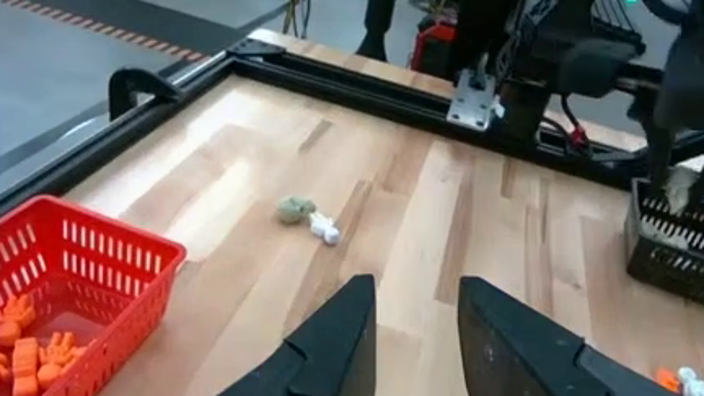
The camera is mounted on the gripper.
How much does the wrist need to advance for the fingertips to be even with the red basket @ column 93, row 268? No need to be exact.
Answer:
About 0.22 m.
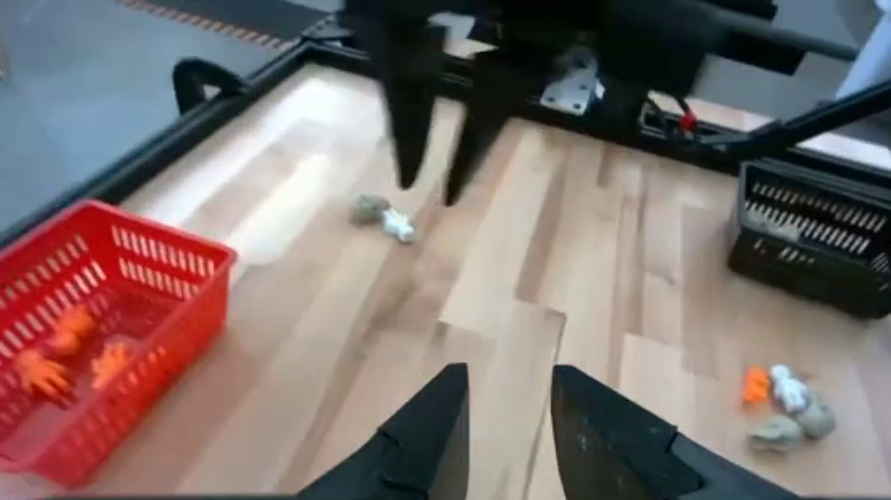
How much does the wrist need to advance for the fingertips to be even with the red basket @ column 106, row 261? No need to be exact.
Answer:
About 0.23 m.
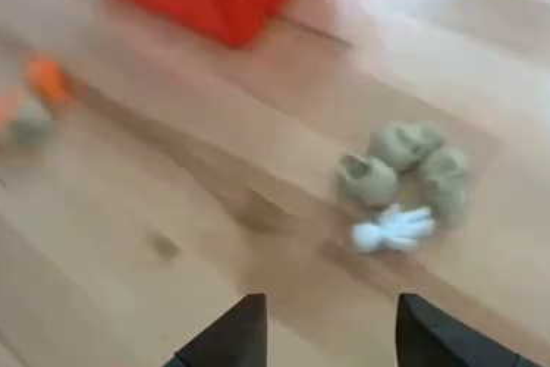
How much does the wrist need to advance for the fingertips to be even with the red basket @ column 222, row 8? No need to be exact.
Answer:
About 0.17 m.
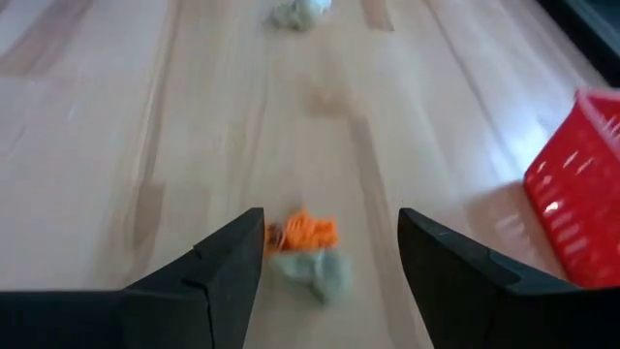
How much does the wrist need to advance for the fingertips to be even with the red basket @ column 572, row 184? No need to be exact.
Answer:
About 0.04 m.
